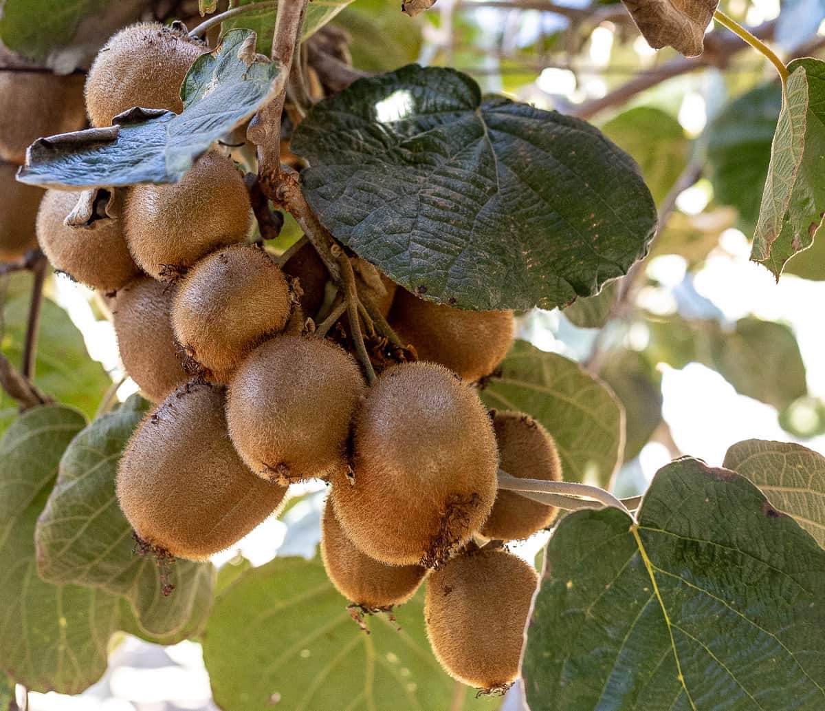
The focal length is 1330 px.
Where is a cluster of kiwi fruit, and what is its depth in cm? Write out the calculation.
Location: (300, 391)
Edge pixels: (86, 79), (522, 639)
Apparent span = √((522 - 86)² + (639 - 79)²) = 710 px
Physical span ≈ 21.8 cm
Distance = focal length × physical span / apparent span = 1330 × 21.8 / 710 = 40.8 cm
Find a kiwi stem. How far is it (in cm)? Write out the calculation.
Location: (561, 491)
Edge pixels: (498, 480), (627, 508)
Apparent span = √((627 - 498)² + (508 - 480)²) = 132 px
Physical span ≈ 4.1 cm
Distance = focal length × physical span / apparent span = 1330 × 4.1 / 132 = 41.3 cm
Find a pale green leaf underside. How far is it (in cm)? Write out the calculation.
Location: (161, 131)
Edge pixels: (30, 183), (278, 67)
Apparent span = √((278 - 30)² + (183 - 67)²) = 274 px
Physical span ≈ 7.6 cm
Distance = focal length × physical span / apparent span = 1330 × 7.6 / 274 = 36.9 cm
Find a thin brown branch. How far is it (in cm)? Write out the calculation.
Location: (34, 318)
Edge pixels: (27, 379), (42, 255)
Apparent span = √((42 - 27)² + (379 - 255)²) = 125 px
Physical span ≈ 5.7 cm
Distance = focal length × physical span / apparent span = 1330 × 5.7 / 125 = 60.6 cm
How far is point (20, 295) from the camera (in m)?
0.760
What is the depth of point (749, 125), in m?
0.789
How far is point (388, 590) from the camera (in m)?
0.433
